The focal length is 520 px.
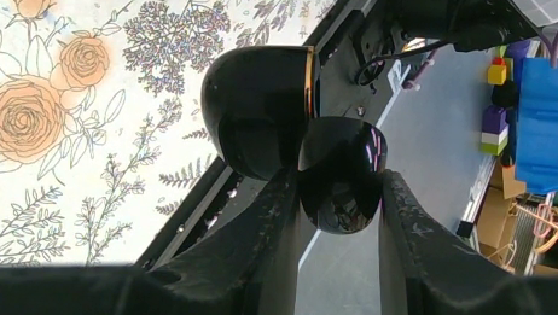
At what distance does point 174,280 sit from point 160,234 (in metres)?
0.28

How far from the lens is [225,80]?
0.485 feet

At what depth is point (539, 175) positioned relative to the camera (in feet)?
3.05

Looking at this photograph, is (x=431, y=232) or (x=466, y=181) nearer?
(x=431, y=232)

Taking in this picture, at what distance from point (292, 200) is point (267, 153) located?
35 millimetres

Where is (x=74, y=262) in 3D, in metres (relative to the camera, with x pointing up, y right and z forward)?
(-0.056, -0.109, 0.300)

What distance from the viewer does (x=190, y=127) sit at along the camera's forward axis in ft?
1.14

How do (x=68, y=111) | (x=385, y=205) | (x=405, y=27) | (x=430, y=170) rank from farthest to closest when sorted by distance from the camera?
1. (x=430, y=170)
2. (x=405, y=27)
3. (x=68, y=111)
4. (x=385, y=205)

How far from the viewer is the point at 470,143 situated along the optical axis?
0.85 m

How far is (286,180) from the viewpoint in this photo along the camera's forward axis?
0.13 m

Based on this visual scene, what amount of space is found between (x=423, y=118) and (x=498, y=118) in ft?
0.96

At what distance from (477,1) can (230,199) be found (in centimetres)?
28.0

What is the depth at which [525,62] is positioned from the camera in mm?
885

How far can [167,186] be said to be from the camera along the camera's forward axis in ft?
1.12

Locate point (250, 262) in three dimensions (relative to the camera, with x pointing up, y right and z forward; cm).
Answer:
(-1.6, -0.4, 8.4)

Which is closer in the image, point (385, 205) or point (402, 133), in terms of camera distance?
point (385, 205)

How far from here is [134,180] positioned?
32.1 cm

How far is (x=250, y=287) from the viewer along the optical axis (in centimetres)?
7.2

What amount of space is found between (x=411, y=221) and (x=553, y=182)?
953 millimetres

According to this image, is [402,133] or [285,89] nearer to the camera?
[285,89]

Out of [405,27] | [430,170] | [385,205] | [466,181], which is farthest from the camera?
[466,181]

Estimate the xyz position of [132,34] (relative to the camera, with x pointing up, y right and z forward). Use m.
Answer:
(0.069, -0.081, 0.298)

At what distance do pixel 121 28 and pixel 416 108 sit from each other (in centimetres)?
42.8
